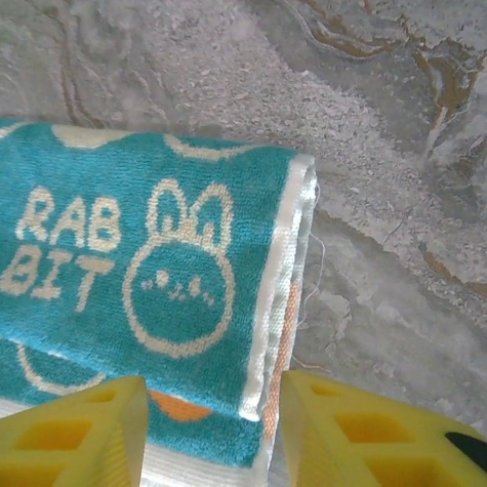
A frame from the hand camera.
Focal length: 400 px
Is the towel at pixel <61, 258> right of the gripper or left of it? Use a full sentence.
Relative to my fingers, the towel at pixel <61, 258> is on my left.

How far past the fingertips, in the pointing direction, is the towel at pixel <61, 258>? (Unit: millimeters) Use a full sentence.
The gripper's remaining advance to be level with the towel at pixel <61, 258> is 86 millimeters.

